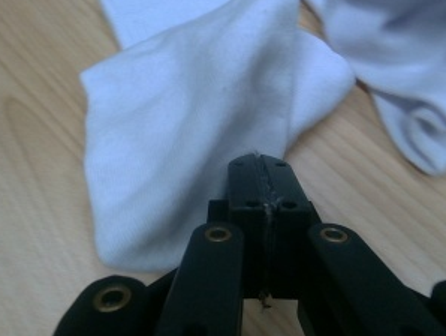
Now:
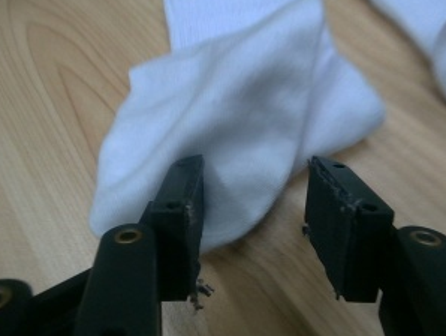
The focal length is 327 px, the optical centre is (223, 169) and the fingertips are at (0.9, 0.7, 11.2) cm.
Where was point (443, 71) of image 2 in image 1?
[332, 34]
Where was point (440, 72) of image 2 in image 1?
[330, 36]
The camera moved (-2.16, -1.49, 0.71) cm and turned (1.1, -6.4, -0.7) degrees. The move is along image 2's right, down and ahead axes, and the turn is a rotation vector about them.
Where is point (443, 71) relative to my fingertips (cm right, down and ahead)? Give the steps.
In image 1: (332, 34)
Lens distortion: small
Without the rotation = (332, 34) rotated by (-1.1, 6.4, 0.7) degrees = (375, 37)
Shift in x = 375 - 443 = -68 px
Pixels from centre = 375 - 223 = 152 px
Depth = (focal length * move right - pixels from centre * move ahead) / shift = (327 * (-2.16) - 152 * 0.71) / (-68) = (-706.32 - 107.92) / (-68) = -814.24 / (-68) = 12.0 cm
Right of the camera = (x - centre x) * depth / focal length = (443 - 223) * 12.0 / 327 = 8.1 cm
Down from the camera = (y - centre y) * depth / focal length = (71 - 169) * 12.0 / 327 = -3.6 cm
Offset = (right, down, depth) - fingertips = (8.1, -3.6, 12.0) - (0.9, 0.7, 11.2) = (7.2, -4.3, 0.8) cm
Would closing now pinch that exact spot? no
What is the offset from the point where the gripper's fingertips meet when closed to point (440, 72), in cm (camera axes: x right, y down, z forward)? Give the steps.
In image 1: (330, 36)
Lens distortion: small
Without the rotation = (330, 36) rotated by (-1.1, 6.4, 0.7) degrees = (373, 39)
Shift in x = 373 - 440 = -67 px
Pixels from centre = 373 - 223 = 150 px
Depth = (focal length * move right - pixels from centre * move ahead) / shift = (327 * (-2.16) - 150 * 0.71) / (-67) = (-706.32 - 106.5) / (-67) = -812.82 / (-67) = 12.1 cm
Right of the camera = (x - centre x) * depth / focal length = (440 - 223) * 12.1 / 327 = 8.0 cm
Down from the camera = (y - centre y) * depth / focal length = (72 - 169) * 12.1 / 327 = -3.6 cm
Offset = (right, down, depth) - fingertips = (8.0, -3.6, 12.1) - (0.9, 0.7, 11.2) = (7.1, -4.3, 0.9) cm
Would closing now pinch that exact spot? no
